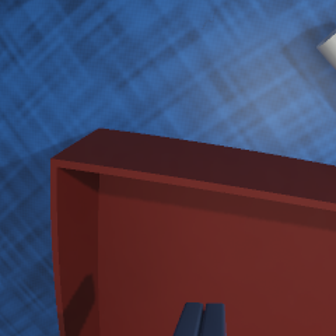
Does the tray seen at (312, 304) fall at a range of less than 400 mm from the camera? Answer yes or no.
yes
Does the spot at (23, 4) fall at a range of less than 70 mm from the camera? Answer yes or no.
no
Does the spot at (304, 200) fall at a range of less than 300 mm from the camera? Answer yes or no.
yes
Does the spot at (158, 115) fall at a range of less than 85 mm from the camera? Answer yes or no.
no
